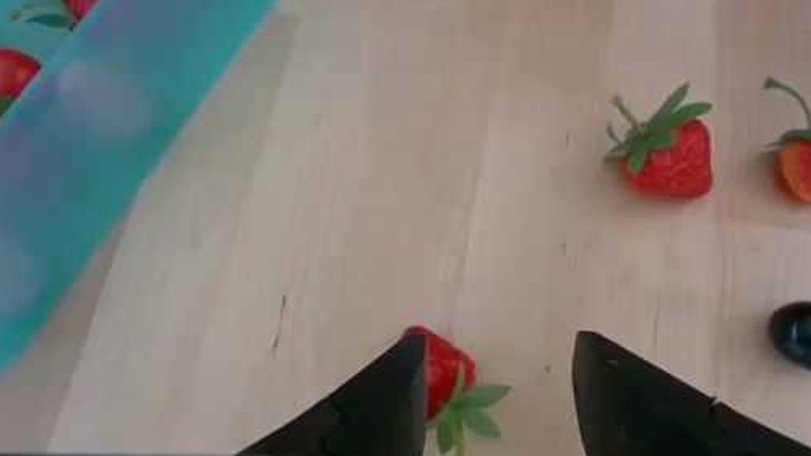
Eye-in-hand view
tool-frame move to the red strawberry at (665, 143): 2.8 in right, 1.3 in up, 3.9 in forward
depth of the thin green stem at (772, 83): 8.8 in
lateral and vertical TCP move to the thin green stem at (772, 83): 5.2 in right, 2.1 in up
